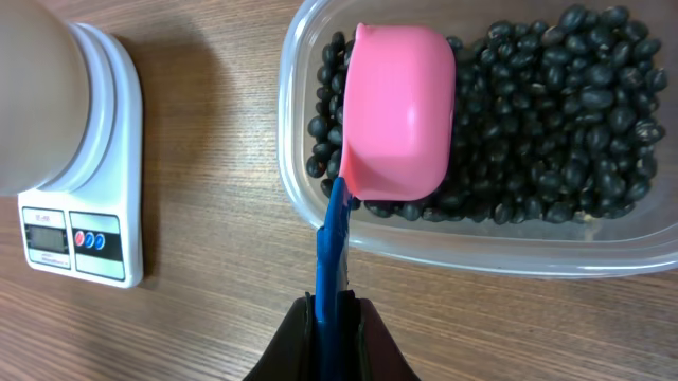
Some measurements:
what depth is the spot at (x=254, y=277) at 24.5 centimeters
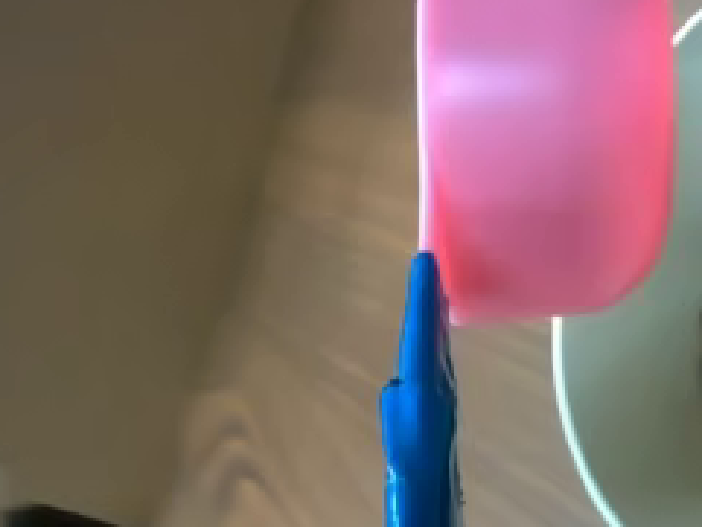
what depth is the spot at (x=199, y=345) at 97.2 centimeters
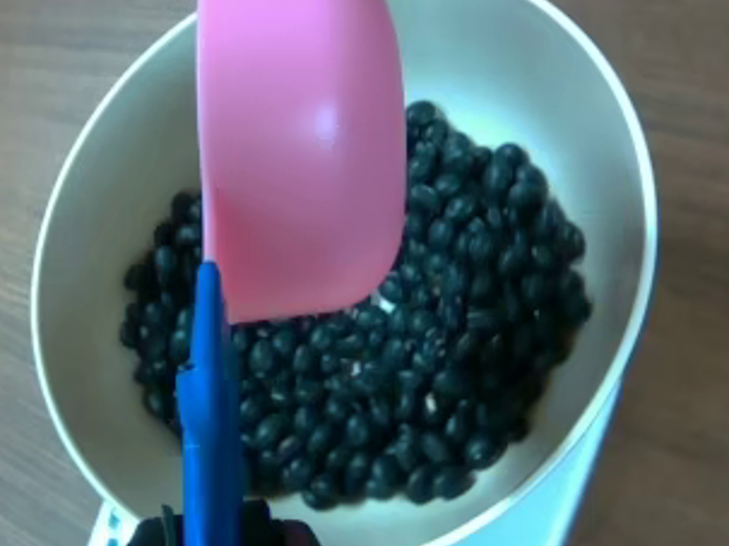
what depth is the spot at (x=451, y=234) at 23.9 centimeters
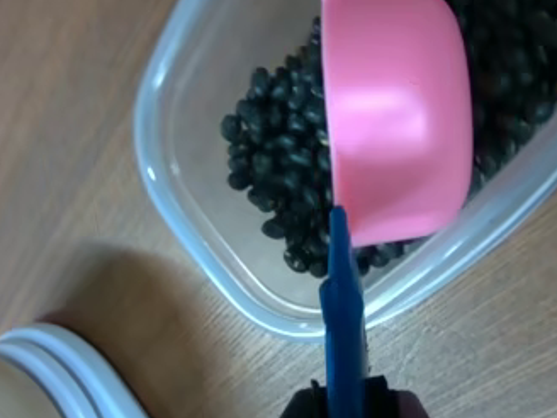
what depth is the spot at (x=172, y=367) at 33.4 centimeters
